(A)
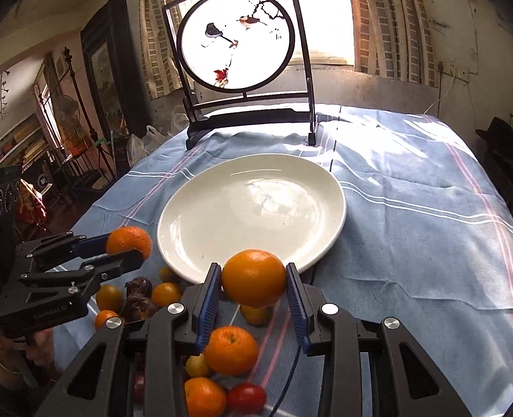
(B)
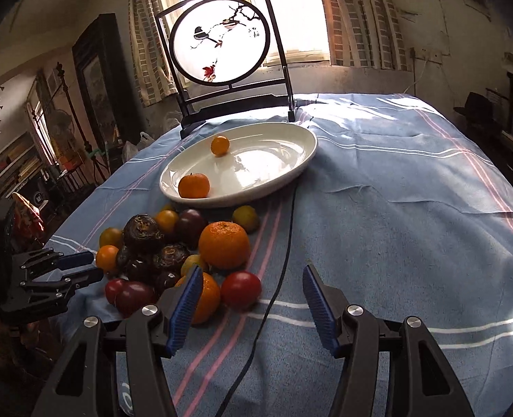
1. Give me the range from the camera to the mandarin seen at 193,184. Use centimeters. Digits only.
26.7
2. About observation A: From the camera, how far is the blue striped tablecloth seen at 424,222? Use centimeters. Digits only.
23.4
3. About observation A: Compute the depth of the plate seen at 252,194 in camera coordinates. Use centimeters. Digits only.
33.7
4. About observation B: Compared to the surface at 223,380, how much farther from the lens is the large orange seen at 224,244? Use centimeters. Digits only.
7.1
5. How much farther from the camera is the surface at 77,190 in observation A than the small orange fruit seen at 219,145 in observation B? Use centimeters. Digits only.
199.0
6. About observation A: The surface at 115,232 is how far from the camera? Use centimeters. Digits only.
15.6
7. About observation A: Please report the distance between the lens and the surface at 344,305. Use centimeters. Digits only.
17.9
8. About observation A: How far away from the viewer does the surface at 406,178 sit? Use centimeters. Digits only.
31.3
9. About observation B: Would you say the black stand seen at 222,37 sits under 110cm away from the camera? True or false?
True
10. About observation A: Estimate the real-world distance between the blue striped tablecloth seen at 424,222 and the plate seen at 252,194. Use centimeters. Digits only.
27.2
